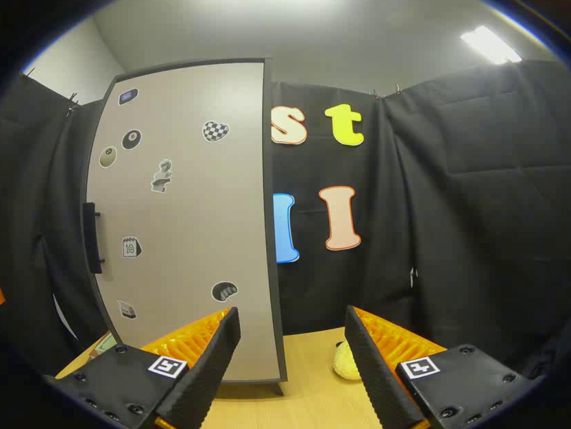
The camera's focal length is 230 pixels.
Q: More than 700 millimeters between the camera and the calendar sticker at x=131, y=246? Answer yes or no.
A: No
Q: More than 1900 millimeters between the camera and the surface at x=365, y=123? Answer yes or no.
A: No
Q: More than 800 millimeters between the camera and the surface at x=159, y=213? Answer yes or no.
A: No
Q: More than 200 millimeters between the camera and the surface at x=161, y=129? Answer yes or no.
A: Yes
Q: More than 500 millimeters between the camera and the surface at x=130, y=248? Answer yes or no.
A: No
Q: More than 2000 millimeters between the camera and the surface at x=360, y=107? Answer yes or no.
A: No
